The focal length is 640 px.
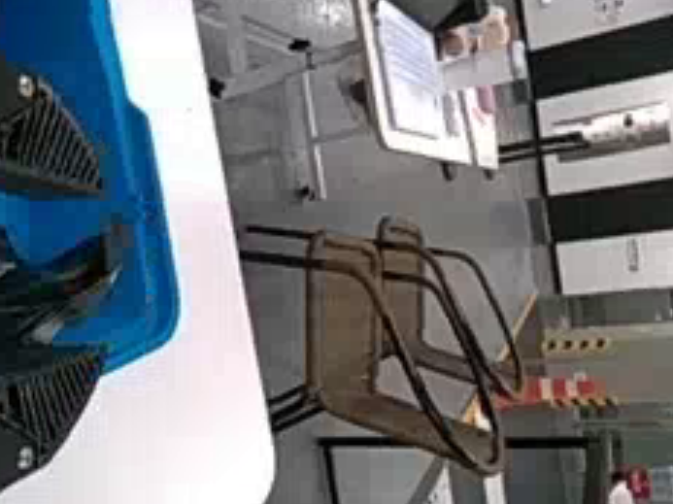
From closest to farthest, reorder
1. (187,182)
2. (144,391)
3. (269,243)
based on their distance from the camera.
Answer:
1. (144,391)
2. (187,182)
3. (269,243)

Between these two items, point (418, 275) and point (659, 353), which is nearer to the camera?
point (418, 275)

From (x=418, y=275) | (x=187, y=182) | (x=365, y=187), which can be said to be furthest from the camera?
(x=365, y=187)

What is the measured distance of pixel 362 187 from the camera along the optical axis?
10.258 feet

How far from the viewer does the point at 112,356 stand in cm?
28.3

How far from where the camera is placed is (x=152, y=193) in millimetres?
318

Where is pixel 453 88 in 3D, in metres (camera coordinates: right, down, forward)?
(0.286, -0.403, 1.591)

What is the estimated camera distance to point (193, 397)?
447mm

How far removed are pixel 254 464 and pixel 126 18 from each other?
35.1 centimetres

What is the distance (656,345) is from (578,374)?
0.936m

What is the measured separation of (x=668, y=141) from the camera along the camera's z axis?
29.530 ft

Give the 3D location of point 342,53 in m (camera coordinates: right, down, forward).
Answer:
(0.009, -0.381, 1.229)

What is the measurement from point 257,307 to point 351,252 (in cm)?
51.8

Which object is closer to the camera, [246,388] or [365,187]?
[246,388]

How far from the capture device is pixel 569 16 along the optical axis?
9.053m

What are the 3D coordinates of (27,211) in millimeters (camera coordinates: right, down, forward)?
(-166, -22, 331)

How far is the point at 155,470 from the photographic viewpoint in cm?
40.2

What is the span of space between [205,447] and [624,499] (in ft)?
5.022

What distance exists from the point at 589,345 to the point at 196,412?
8035mm

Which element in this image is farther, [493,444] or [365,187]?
[365,187]

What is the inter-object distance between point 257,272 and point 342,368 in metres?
0.633

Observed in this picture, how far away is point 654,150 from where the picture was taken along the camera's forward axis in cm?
907.6

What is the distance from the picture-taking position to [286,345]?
215.8cm
